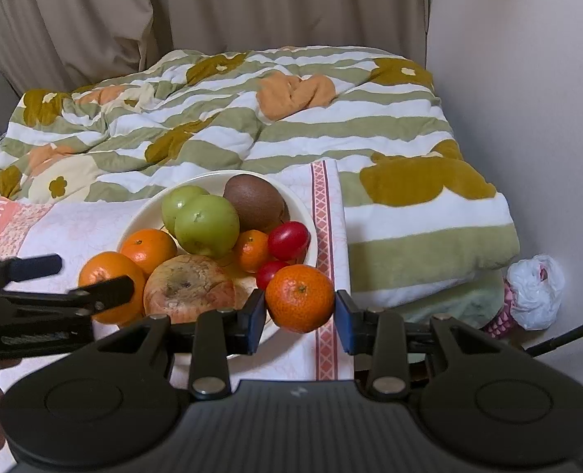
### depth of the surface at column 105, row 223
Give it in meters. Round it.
0.34

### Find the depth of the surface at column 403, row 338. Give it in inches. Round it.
3

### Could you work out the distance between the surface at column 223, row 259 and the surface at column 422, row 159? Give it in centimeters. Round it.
38

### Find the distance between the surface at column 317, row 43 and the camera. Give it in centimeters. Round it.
114

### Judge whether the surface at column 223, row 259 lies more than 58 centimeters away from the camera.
No.

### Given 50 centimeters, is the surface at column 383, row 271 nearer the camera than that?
Yes.

